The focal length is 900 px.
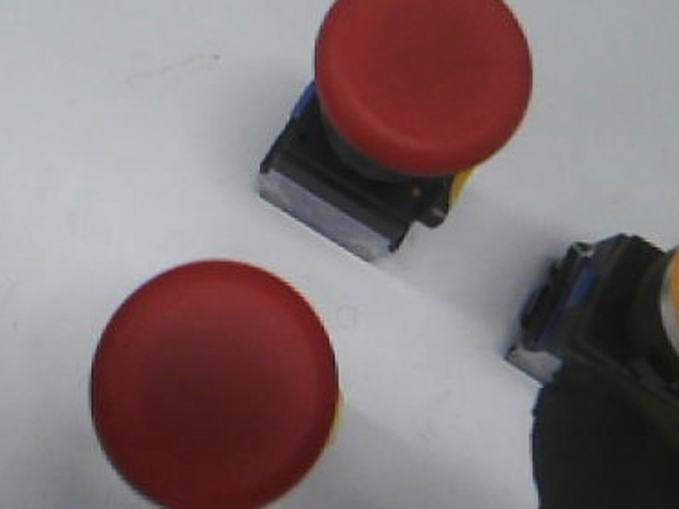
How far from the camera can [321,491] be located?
0.696 feet

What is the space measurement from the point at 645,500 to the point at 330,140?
100mm

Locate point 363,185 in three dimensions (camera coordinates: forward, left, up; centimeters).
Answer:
(19.0, -0.5, 1.4)

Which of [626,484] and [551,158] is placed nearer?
[626,484]

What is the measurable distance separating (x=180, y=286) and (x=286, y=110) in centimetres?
10.0

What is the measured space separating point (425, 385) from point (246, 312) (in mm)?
92

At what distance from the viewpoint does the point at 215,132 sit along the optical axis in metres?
0.225

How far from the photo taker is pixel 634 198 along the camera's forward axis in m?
0.244

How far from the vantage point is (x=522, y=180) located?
0.784 feet

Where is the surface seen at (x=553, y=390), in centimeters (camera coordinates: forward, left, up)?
(11.9, -2.7, -1.7)

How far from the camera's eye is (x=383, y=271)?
8.93 inches

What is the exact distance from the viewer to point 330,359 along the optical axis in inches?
5.62

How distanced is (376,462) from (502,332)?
0.045 metres

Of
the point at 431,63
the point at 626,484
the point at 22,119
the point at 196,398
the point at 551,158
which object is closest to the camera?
the point at 626,484

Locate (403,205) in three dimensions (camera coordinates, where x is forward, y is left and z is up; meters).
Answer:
(0.191, -0.013, 0.010)

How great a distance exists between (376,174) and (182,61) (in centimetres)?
7.8

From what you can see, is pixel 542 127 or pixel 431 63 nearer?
pixel 431 63

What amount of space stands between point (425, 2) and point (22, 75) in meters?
0.111

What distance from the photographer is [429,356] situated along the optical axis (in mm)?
224

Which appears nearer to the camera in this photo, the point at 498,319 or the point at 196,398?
the point at 196,398

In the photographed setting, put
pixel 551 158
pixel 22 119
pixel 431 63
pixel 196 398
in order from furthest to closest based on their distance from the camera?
pixel 551 158
pixel 22 119
pixel 431 63
pixel 196 398

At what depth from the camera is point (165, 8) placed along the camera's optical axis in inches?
9.01

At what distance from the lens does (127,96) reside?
0.729 ft
